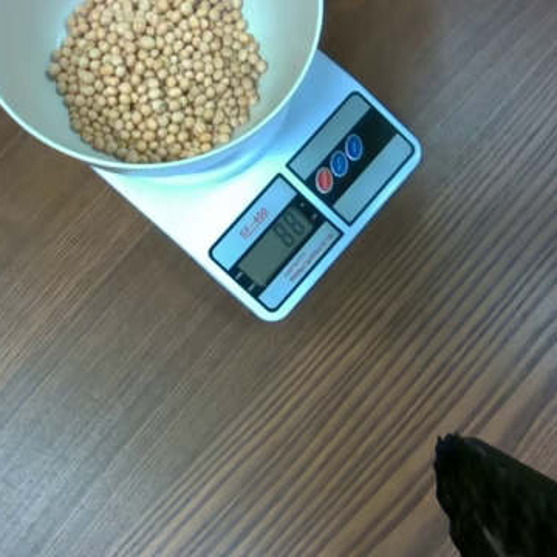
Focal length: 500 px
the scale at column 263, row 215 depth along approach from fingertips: 22.1 centimetres.
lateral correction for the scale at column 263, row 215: Right.
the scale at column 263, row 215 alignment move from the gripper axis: Right by 2.8 centimetres / down by 2.7 centimetres.
